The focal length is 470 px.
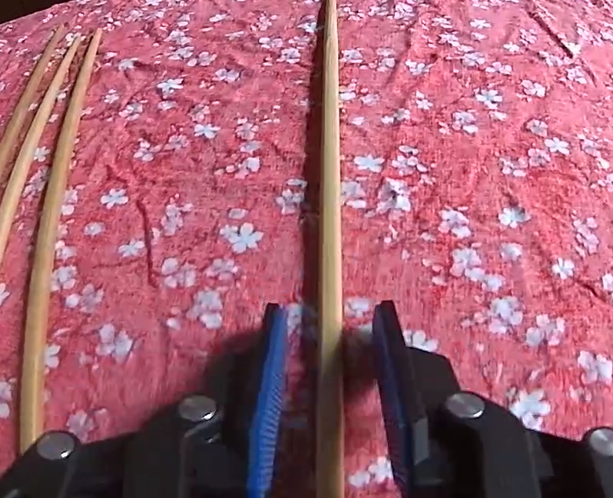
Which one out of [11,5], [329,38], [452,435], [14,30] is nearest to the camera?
[452,435]

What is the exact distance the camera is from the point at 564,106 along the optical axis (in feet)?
0.60

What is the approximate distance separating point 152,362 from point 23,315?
0.05 metres

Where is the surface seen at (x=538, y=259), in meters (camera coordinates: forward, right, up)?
(0.141, 0.075, -0.005)

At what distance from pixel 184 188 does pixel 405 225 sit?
3.10 inches

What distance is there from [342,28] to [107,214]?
0.478 feet

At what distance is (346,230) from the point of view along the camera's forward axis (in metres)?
0.15

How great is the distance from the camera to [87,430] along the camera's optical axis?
0.391 feet

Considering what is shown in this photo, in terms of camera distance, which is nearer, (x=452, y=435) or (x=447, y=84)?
(x=452, y=435)

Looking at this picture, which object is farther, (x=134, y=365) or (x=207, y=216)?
(x=207, y=216)

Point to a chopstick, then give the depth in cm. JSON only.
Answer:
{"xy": [329, 164], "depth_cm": 16.6}

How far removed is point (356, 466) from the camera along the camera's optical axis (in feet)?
0.37

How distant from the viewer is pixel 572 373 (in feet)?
0.39

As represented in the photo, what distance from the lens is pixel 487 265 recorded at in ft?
0.46

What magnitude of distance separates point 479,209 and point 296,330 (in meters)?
0.07

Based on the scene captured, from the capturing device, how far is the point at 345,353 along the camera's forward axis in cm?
12.9

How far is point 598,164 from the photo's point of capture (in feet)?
0.54

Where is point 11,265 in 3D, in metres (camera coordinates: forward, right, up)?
(0.152, -0.110, -0.009)
